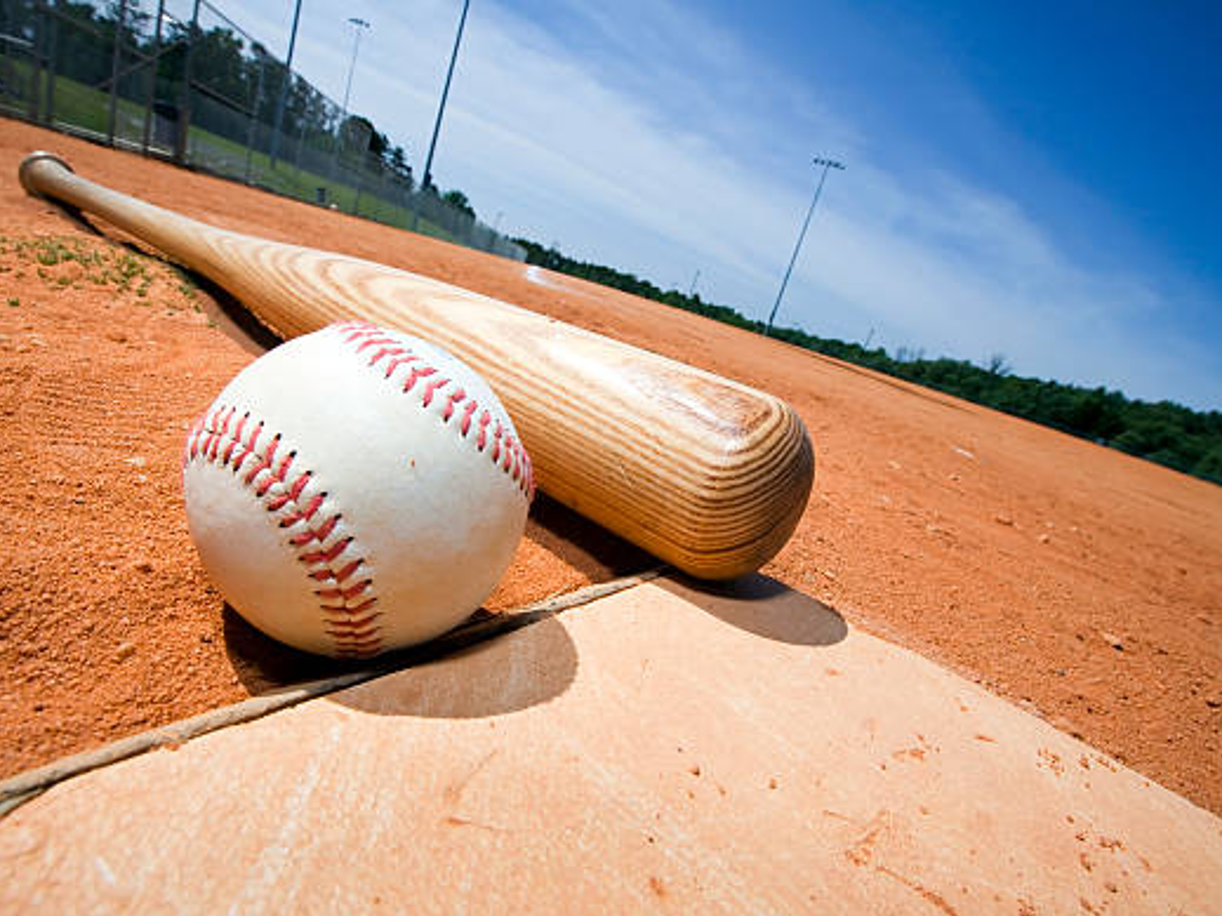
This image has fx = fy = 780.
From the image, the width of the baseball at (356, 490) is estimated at 74mm.
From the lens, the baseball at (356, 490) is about 160mm away.
